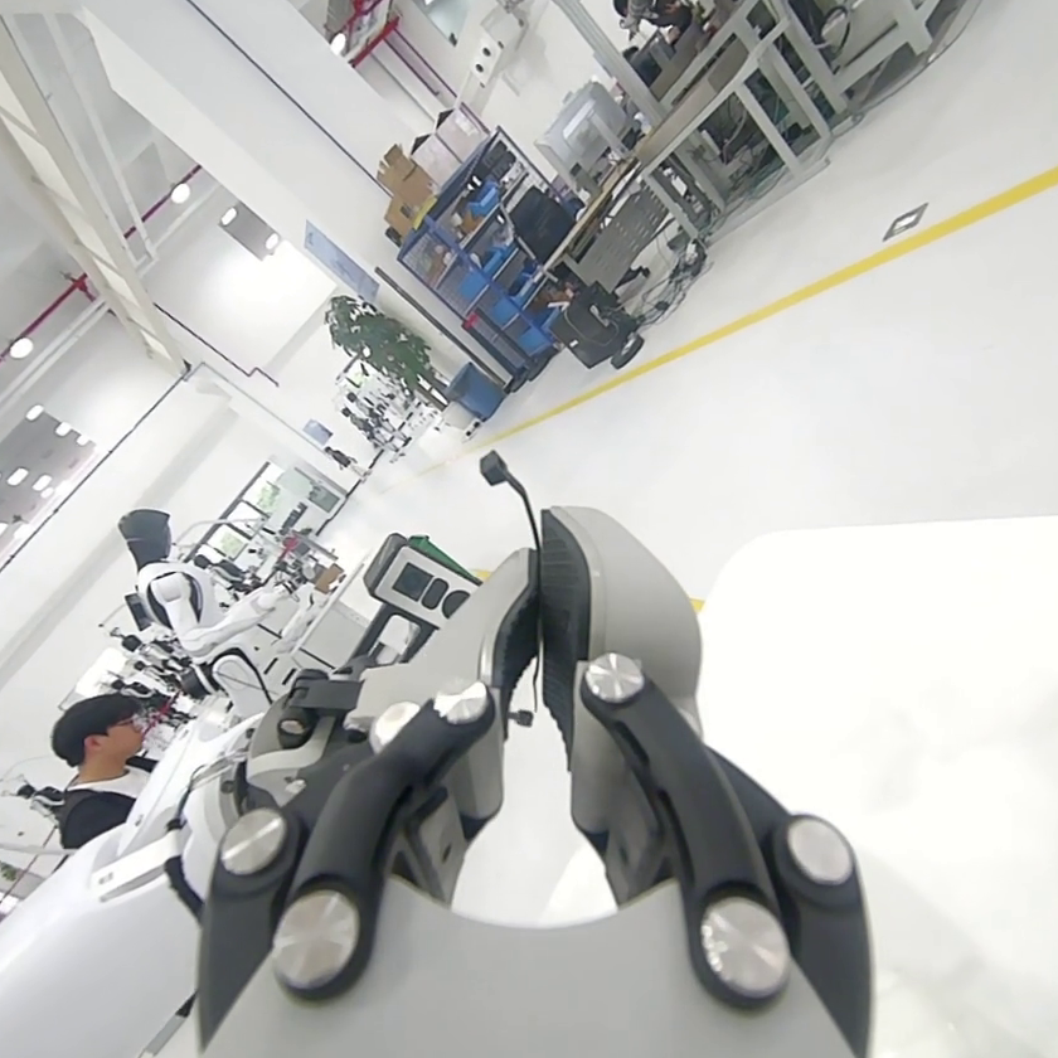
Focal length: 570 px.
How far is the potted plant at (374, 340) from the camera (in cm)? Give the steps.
Actual span ≈ 120.0 cm
Edges: (326, 312), (437, 376)
Apparent span = √((437 - 326)² + (376 - 312)²) = 128 px
Depth = focal length × actual span / apparent span = 570 × 120.0 / 128 = 534.4 cm
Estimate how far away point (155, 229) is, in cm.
598.8
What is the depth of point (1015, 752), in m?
0.271
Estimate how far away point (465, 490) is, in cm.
432.1
